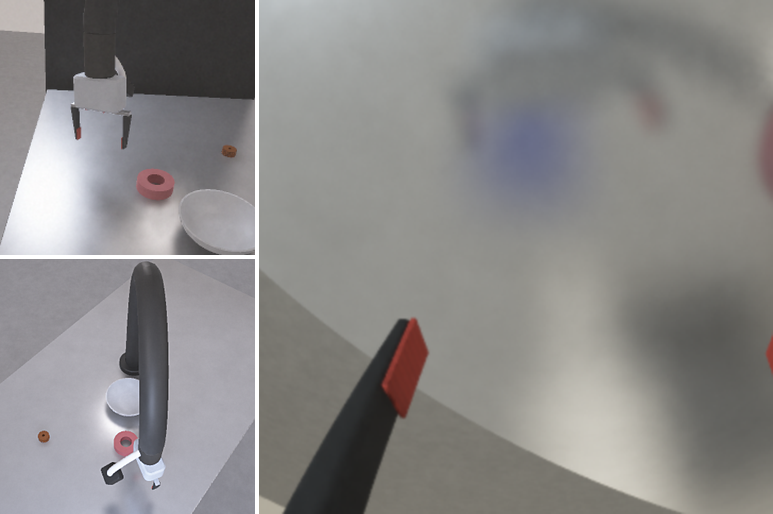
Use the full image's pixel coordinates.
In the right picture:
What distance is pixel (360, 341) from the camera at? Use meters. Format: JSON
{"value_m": 0.211}

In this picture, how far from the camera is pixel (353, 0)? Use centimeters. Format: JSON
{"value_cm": 10.8}

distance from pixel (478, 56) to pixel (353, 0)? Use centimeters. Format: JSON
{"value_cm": 4.3}

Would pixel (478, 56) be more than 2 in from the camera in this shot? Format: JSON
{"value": true}

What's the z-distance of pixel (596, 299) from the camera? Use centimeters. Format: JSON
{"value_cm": 18.3}

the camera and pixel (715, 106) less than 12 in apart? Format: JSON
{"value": true}

